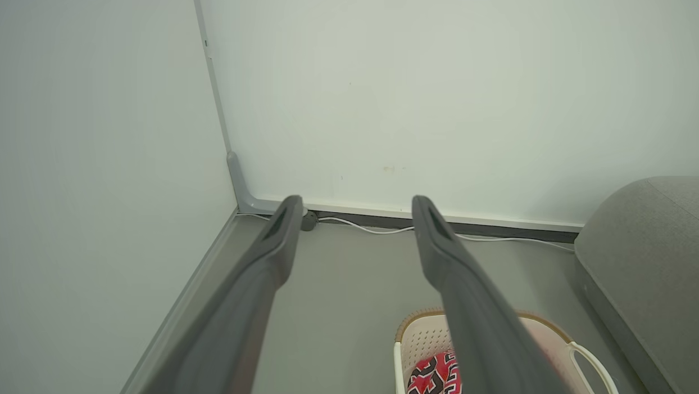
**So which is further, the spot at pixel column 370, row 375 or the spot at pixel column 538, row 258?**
The spot at pixel column 538, row 258

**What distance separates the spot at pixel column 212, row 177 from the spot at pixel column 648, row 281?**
About 826 mm

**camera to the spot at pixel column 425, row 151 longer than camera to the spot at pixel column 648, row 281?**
Yes

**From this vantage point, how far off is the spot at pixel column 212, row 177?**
About 584 mm

